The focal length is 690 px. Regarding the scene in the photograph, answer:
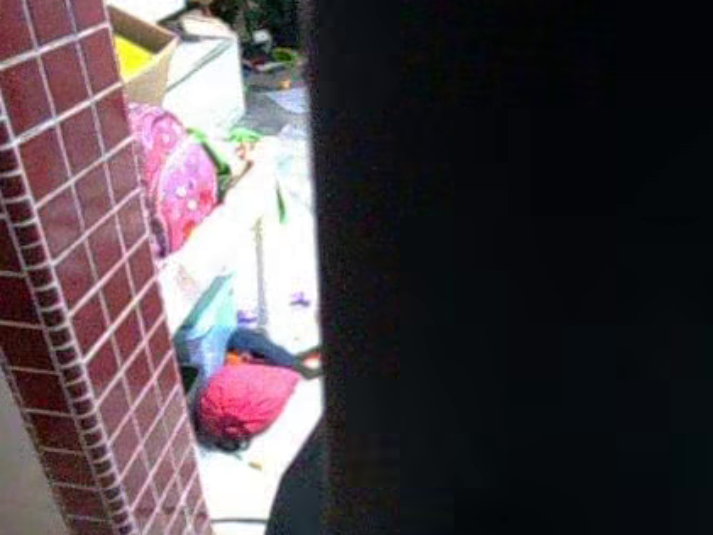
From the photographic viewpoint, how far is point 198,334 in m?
1.156

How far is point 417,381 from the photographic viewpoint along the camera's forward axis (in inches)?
2.47

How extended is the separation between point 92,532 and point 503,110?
0.793 m

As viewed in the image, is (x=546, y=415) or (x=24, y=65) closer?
(x=546, y=415)

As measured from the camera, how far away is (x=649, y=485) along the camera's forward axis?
6.1 centimetres

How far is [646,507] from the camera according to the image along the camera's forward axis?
0.062 m

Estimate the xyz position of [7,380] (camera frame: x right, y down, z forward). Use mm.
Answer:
(-305, 99, 620)

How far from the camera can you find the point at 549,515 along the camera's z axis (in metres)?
0.064

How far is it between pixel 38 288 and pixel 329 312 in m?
0.545

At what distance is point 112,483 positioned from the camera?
2.248 ft

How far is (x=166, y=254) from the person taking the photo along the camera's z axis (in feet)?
2.871

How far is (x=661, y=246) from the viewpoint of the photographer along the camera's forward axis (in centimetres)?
5.6

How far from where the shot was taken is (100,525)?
2.364 feet

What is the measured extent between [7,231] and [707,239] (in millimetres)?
545

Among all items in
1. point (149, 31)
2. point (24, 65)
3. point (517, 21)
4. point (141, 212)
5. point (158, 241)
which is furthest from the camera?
point (149, 31)

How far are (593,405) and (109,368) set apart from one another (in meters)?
0.650

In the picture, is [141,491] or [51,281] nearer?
[51,281]

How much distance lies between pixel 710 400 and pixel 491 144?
3.0 centimetres

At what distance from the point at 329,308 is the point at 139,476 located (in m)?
0.744

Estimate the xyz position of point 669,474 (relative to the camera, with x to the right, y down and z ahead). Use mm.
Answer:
(29, 19, 60)

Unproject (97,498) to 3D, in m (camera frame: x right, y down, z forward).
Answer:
(-0.256, 0.230, 0.693)

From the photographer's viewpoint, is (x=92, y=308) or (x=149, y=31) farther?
(x=149, y=31)

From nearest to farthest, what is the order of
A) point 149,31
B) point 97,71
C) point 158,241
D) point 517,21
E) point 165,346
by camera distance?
point 517,21, point 97,71, point 165,346, point 158,241, point 149,31
